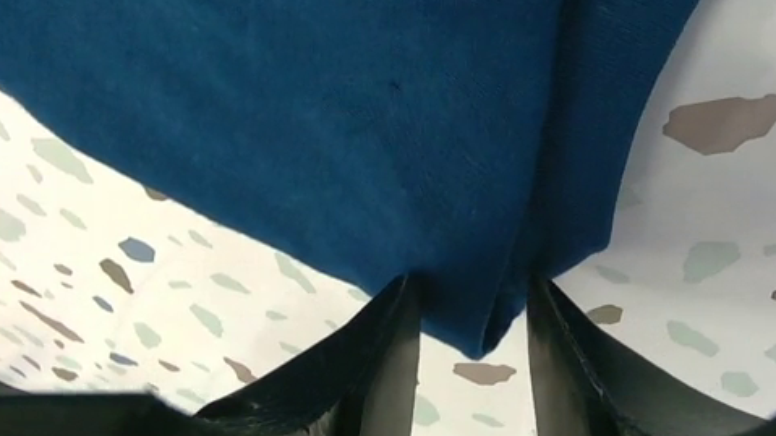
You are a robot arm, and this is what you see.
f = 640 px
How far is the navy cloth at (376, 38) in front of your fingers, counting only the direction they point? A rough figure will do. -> 2 centimeters from the fingertips.
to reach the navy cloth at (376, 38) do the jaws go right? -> no
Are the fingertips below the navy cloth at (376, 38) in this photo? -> Yes.
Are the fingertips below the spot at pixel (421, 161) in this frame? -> Yes.
